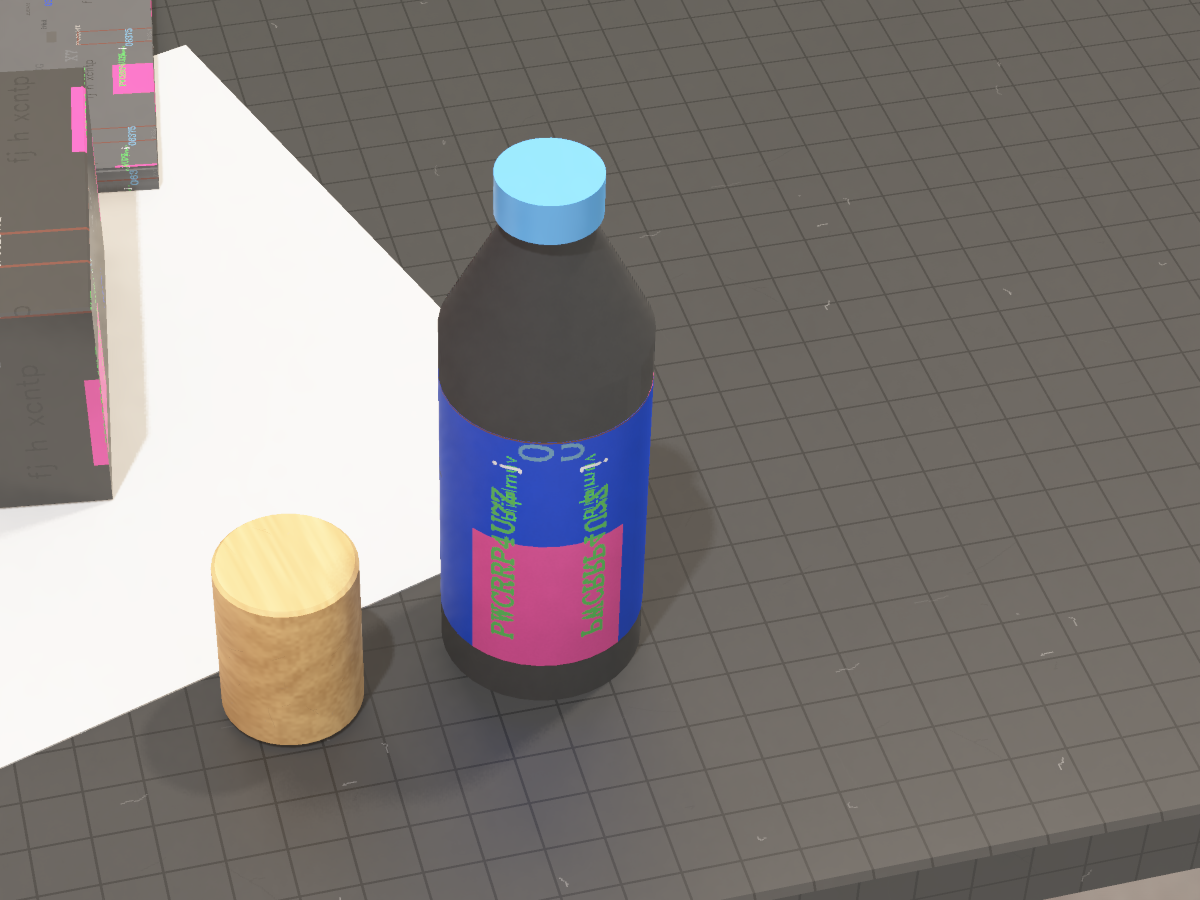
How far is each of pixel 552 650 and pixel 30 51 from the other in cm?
36.8

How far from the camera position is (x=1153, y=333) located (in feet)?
3.390

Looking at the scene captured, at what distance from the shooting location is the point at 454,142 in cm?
110.3

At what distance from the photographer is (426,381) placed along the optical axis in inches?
39.53

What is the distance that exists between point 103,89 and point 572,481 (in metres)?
0.343

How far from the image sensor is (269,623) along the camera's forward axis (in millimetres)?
848

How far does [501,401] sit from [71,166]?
207 mm

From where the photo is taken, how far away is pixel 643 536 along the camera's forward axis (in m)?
0.887

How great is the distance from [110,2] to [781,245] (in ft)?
0.915

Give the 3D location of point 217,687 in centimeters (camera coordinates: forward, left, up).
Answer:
(90.1, 11.4, -7.1)

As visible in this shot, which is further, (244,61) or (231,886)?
(244,61)

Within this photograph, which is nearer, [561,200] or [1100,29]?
[561,200]

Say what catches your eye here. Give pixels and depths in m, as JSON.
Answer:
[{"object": "cylinder", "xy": [288, 628], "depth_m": 0.850}]

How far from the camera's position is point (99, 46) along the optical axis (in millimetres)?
1123

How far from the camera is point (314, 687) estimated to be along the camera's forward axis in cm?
86.8

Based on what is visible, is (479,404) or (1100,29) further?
(1100,29)

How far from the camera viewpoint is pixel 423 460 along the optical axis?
3.201 ft

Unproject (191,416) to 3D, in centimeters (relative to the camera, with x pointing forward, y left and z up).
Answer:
(98.8, 13.3, 1.1)
